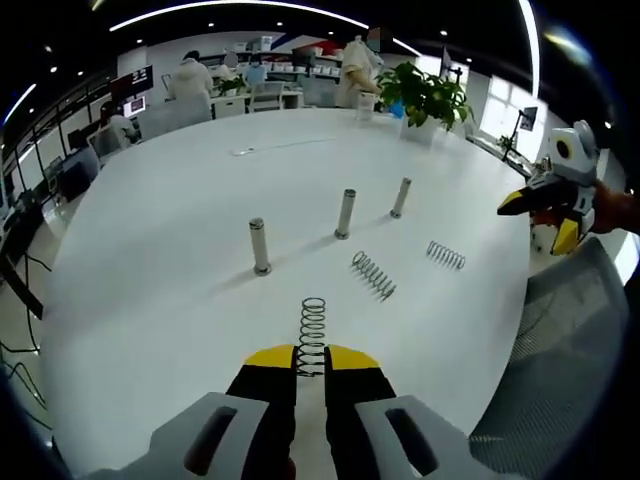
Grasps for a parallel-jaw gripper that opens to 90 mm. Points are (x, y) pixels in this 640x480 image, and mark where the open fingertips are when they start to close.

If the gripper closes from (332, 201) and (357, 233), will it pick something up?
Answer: Yes

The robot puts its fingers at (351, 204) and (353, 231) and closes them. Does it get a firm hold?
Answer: Yes

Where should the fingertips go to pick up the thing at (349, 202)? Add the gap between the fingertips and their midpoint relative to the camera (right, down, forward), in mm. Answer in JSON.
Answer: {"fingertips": [[323, 223], [363, 208]], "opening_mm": 59, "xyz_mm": [32, -37, 224]}

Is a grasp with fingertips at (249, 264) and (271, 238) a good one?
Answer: Yes

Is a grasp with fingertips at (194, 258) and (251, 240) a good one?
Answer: No

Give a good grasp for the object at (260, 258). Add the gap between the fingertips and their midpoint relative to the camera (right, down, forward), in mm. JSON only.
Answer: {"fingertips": [[244, 260], [275, 241]], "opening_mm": 34, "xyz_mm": [-48, 0, 179]}

